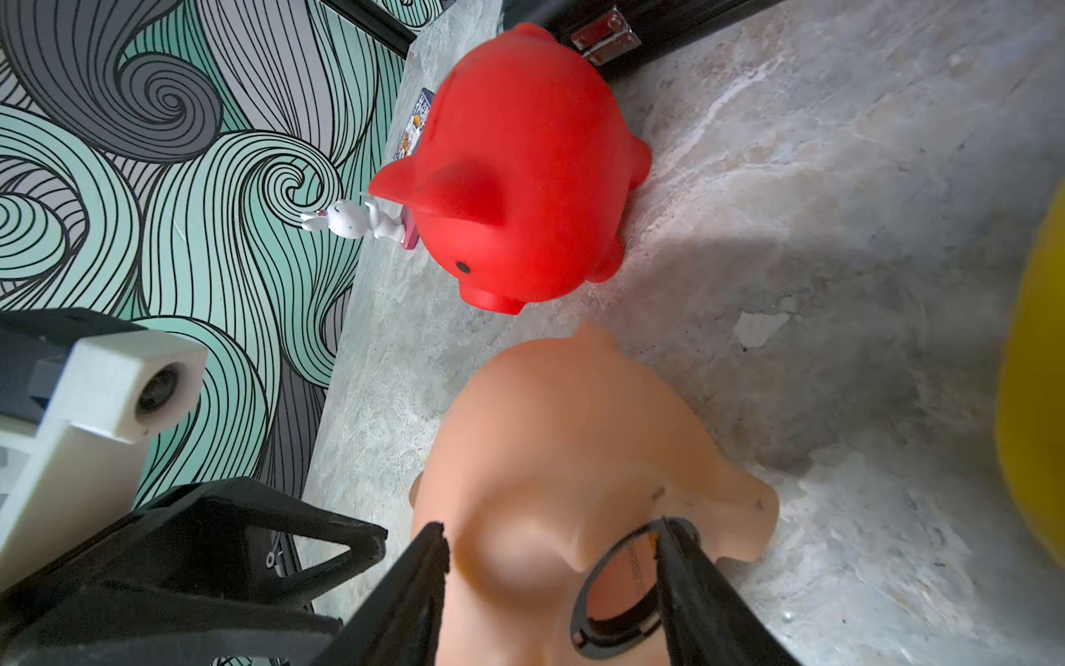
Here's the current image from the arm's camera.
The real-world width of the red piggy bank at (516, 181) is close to 10.4 cm.
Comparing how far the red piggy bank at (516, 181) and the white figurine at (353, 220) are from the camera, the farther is the white figurine.
